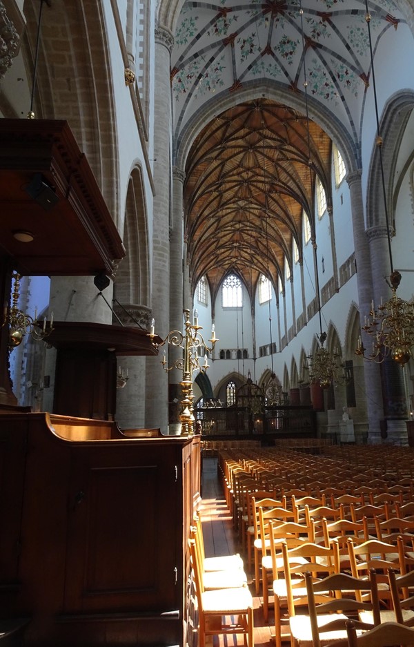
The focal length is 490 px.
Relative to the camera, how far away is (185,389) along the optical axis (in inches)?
263

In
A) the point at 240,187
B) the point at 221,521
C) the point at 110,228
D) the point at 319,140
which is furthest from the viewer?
the point at 240,187

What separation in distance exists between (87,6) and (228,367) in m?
37.5

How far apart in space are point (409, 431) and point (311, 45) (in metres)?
14.6

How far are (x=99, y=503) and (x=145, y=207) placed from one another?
888 centimetres

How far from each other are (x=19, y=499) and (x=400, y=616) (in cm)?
185

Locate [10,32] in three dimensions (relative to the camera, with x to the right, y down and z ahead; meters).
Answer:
(-1.25, -1.85, 3.10)

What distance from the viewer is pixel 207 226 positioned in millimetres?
34062

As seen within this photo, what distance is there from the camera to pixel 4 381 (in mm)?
4629

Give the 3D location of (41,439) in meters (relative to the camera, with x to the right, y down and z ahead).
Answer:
(-0.88, 0.62, 2.60)

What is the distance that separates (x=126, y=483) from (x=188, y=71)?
19.2m

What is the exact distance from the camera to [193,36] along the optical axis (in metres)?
17.9

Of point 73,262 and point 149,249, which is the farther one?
point 149,249

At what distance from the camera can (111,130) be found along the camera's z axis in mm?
7230

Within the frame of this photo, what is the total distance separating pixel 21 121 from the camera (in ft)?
9.50

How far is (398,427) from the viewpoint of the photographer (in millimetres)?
15859

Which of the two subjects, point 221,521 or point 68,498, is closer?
point 68,498

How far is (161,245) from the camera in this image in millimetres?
12047

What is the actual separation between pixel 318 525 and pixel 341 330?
1836 centimetres

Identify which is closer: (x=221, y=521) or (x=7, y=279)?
(x=7, y=279)

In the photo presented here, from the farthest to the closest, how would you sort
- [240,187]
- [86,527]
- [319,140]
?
[240,187] > [319,140] > [86,527]

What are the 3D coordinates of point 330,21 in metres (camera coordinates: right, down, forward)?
(4.39, -10.78, 17.45)

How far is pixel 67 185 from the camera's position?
3.42 m
